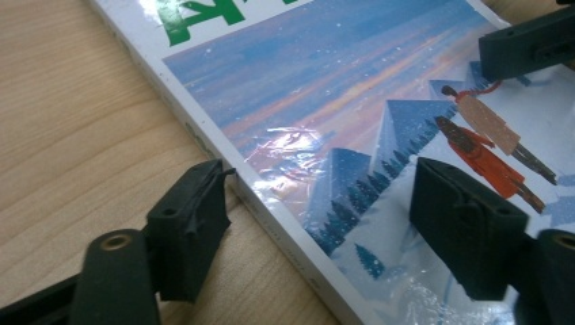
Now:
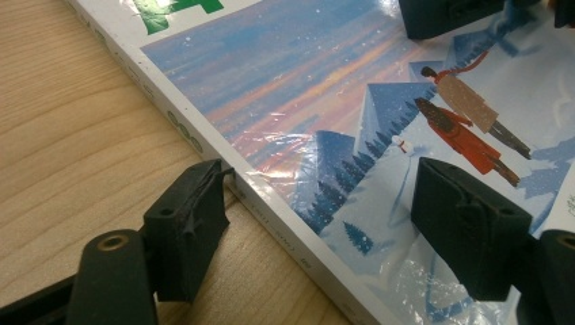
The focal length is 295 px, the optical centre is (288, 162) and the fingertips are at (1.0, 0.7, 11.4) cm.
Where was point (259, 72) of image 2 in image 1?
[277, 85]
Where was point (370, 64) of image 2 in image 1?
[390, 80]
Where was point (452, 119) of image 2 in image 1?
[473, 140]
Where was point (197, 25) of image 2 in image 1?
[218, 36]
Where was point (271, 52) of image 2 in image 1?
[291, 65]
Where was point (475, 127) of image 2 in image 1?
[497, 149]
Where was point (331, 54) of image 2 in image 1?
[351, 69]
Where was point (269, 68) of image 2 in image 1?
[287, 82]
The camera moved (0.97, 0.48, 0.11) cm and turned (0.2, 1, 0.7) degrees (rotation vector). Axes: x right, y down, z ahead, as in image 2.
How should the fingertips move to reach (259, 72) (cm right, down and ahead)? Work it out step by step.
Match in image 1: (277, 85)
Lens distortion: small
Without the rotation = (277, 85) rotated by (-0.2, -1, -0.7) degrees = (271, 86)
Parallax in y = 86 - 72 = 14 px
Pixels from centre = 86 - 162 = -76 px
Depth = (focal length * move down - pixels from centre * move ahead) / parallax = (295 * 0.48 - (-76) * 0.11) / 14 = (141.6 - (-8.36)) / 14 = 149.96 / 14 = 10.7 cm
Right of the camera = (x - centre x) * depth / focal length = (259 - 288) * 10.7 / 295 = -1.1 cm
Down from the camera = (y - centre y) * depth / focal length = (72 - 162) * 10.7 / 295 = -3.3 cm
Offset = (right, down, depth) - fingertips = (-1.1, -3.3, 10.7) - (1.0, 0.7, 11.4) = (-2.1, -4.0, -0.7) cm
Would the fingertips close on that exact spot? no
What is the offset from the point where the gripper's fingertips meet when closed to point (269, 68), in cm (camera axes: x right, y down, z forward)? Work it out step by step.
Match in image 1: (287, 82)
Lens distortion: small
Without the rotation = (287, 82) rotated by (-0.2, -1, -0.7) degrees = (281, 83)
Parallax in y = 83 - 68 = 15 px
Pixels from centre = 83 - 162 = -79 px
Depth = (focal length * move down - pixels from centre * move ahead) / parallax = (295 * 0.48 - (-79) * 0.11) / 15 = (141.6 - (-8.69)) / 15 = 150.29 / 15 = 10.0 cm
Right of the camera = (x - centre x) * depth / focal length = (269 - 288) * 10.0 / 295 = -0.6 cm
Down from the camera = (y - centre y) * depth / focal length = (68 - 162) * 10.0 / 295 = -3.2 cm
Offset = (right, down, depth) - fingertips = (-0.6, -3.2, 10.0) - (1.0, 0.7, 11.4) = (-1.6, -3.9, -1.4) cm
Would the fingertips close on that exact spot? no
